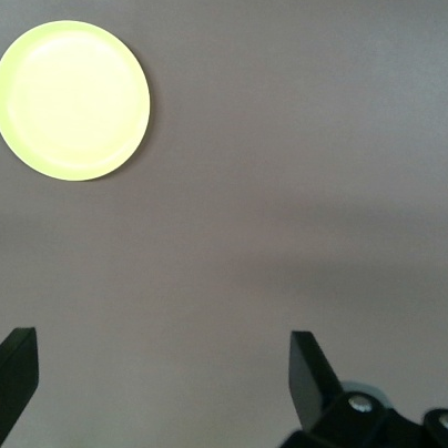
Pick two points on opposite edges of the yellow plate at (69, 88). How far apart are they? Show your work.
True size ≈ 18.6 cm
Edge pixels: (70, 21), (70, 180)
Size in pixels = 180 - 21 = 159 px
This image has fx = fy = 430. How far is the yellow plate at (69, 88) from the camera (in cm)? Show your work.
Distance = focal length * true size / size in pixels = 430 * 18.6 / 159 = 50.3 cm
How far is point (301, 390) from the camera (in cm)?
13.2
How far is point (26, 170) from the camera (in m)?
0.532
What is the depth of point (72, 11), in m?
0.497
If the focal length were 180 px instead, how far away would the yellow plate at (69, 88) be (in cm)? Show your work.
Distance = focal length * true size / size in pixels = 180 * 18.6 / 159 = 21.1 cm
